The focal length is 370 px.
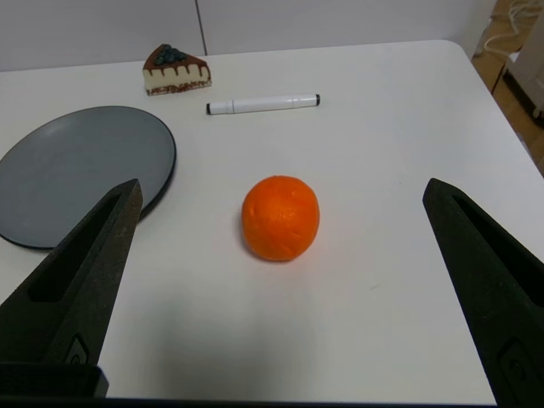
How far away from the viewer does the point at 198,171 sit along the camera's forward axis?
445mm

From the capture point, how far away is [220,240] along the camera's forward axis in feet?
1.264

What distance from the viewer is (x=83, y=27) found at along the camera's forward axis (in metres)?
0.545

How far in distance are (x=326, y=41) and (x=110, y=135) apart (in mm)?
361

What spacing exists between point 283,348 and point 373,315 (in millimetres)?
86

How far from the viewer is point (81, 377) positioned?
0.197ft

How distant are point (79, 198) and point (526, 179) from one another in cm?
50.2

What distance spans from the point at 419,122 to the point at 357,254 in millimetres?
214

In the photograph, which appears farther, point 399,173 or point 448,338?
point 399,173

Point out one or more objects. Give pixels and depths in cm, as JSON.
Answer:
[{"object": "plate", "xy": [80, 172], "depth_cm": 43.8}, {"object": "cake slice", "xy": [176, 70], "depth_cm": 51.4}]

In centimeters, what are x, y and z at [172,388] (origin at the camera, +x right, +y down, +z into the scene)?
(-8.3, 15.4, 29.9)

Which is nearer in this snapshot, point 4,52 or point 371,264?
point 371,264

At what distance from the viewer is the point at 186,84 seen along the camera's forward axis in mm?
533

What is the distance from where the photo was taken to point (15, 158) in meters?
0.441

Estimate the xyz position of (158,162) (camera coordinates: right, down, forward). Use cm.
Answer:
(-13.6, -5.0, 43.5)

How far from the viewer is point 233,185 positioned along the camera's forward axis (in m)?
0.430

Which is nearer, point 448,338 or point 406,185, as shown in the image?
point 448,338

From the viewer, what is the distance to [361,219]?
0.396 meters
